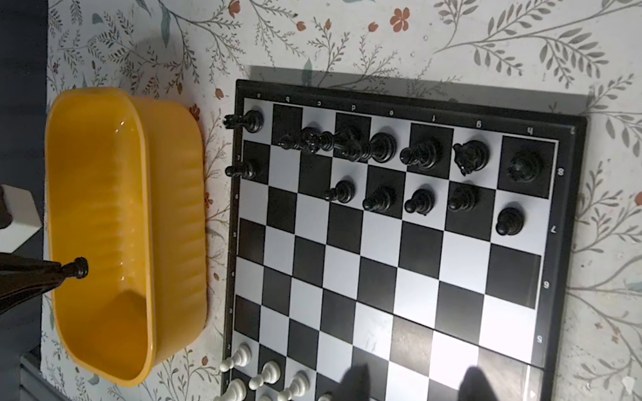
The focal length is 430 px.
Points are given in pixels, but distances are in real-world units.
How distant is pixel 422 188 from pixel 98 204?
38.4 centimetres

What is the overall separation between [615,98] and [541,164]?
0.180 ft

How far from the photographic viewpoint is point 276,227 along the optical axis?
37.5 centimetres

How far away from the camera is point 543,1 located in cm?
22.9

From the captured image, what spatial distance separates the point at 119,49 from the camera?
51.5 centimetres

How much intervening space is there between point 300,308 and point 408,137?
0.163 metres

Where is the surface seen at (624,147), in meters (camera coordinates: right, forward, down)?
(0.172, 0.214, -0.027)

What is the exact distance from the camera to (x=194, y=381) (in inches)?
19.76

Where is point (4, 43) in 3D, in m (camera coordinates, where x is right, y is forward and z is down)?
(-0.388, 0.629, -0.192)

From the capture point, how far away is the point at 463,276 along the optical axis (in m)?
0.274

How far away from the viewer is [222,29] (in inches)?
16.15

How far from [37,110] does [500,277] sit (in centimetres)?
66.0

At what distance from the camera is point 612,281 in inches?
9.07

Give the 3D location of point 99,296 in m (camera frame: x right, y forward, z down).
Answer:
(-0.225, 0.541, 0.091)

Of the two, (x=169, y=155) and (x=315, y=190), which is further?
(x=169, y=155)

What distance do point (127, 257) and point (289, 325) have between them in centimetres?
25.1

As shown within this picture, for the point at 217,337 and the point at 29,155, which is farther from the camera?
the point at 29,155

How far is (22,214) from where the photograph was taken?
340mm

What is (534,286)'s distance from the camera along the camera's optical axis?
24.6 centimetres

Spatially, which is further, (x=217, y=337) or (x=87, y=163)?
(x=87, y=163)

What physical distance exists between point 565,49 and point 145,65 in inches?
16.46

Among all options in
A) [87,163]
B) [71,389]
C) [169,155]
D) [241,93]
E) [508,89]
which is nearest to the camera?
[508,89]

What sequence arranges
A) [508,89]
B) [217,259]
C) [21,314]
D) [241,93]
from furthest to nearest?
[21,314], [217,259], [241,93], [508,89]
